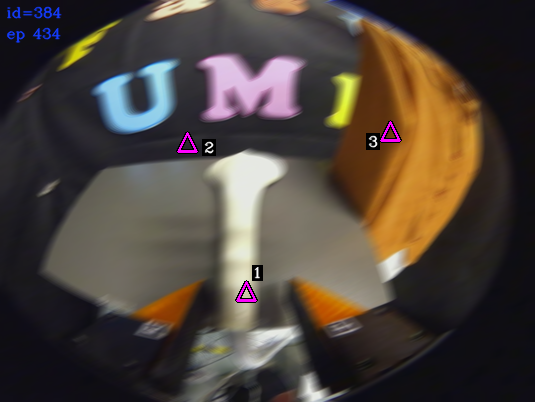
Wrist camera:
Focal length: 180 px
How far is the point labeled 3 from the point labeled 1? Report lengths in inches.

roughly 10.0 inches

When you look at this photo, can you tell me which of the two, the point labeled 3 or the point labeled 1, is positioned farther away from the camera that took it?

The point labeled 3 is deeper.

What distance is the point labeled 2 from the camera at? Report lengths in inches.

Approximately 25.3 inches.

